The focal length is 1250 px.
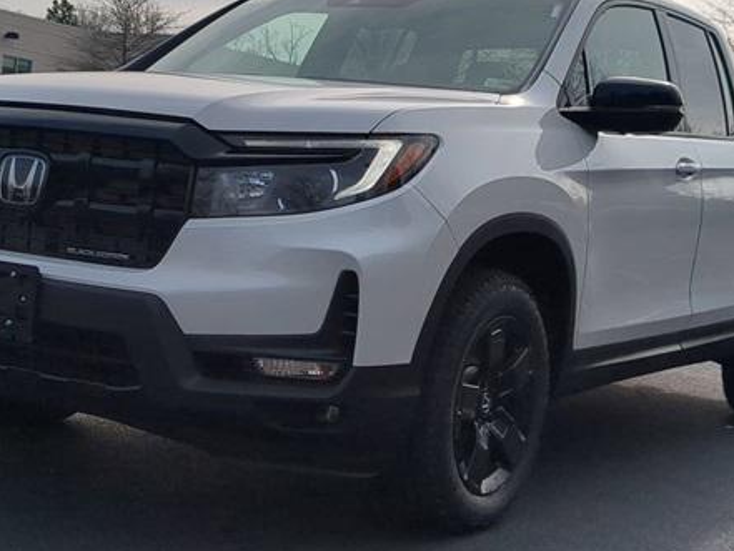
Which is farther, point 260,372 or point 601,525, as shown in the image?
point 601,525

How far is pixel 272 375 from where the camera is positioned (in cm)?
348

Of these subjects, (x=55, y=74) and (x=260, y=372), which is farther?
(x=55, y=74)

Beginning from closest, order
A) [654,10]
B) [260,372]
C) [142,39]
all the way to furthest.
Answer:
[260,372], [654,10], [142,39]

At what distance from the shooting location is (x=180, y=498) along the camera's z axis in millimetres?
4361

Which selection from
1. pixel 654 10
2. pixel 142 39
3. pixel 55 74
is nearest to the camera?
pixel 55 74

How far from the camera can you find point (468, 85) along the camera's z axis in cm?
457

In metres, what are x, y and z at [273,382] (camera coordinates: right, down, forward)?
(-0.26, 0.30, 3.48)

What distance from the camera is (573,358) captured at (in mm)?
4632

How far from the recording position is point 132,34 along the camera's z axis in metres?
46.6

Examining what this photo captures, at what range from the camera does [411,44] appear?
16.2 feet

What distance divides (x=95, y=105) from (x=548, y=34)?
192cm

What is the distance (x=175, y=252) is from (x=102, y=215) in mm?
267

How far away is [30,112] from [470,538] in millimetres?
1965

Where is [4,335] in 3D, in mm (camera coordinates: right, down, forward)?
(-1049, 173, 3602)

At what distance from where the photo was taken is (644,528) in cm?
456

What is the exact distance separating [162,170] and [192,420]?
0.71 meters

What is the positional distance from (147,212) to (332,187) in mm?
533

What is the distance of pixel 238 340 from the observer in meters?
3.45

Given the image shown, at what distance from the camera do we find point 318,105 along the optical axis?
3.67 meters

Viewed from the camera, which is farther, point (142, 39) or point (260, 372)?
point (142, 39)

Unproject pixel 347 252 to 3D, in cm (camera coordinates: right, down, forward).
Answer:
(-6, -6, 344)

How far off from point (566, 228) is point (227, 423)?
153cm
